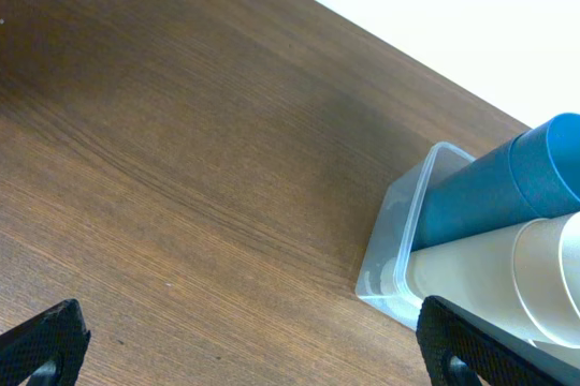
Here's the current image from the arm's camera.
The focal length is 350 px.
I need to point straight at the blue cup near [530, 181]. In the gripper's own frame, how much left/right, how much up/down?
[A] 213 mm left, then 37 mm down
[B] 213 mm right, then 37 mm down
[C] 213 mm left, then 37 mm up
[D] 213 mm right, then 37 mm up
[B]

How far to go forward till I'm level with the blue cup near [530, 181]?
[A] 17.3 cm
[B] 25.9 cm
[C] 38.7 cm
[A]

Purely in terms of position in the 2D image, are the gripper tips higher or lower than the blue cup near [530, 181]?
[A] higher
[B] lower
[B]

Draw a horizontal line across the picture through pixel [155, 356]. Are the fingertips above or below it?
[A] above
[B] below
[A]

